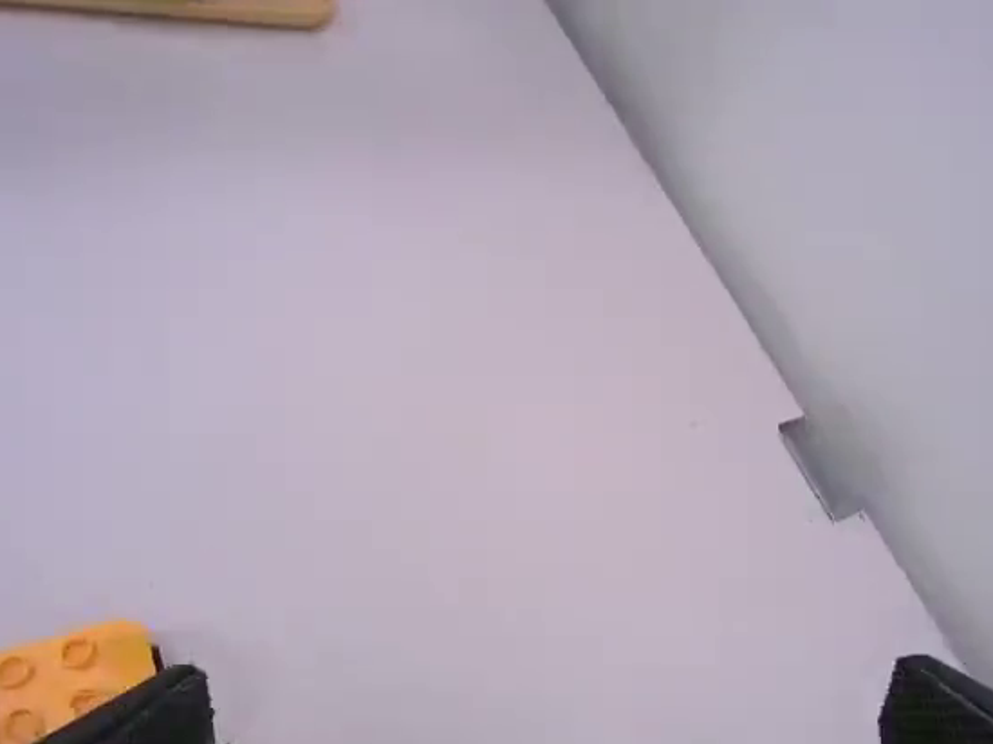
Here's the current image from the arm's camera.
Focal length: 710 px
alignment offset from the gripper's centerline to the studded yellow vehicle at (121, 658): left: 13.0 centimeters, down: 7.9 centimeters
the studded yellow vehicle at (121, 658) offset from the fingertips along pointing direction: 9.2 centimeters
